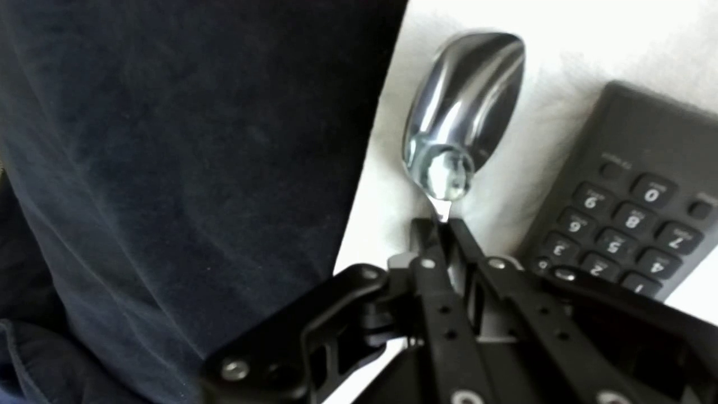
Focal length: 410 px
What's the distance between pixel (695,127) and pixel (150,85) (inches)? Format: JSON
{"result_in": 7.6}
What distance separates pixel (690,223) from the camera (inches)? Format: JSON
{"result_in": 5.1}
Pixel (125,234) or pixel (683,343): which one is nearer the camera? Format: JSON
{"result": "pixel (683,343)"}
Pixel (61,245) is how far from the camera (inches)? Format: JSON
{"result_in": 10.4}
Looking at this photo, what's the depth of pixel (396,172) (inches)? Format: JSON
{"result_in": 6.5}
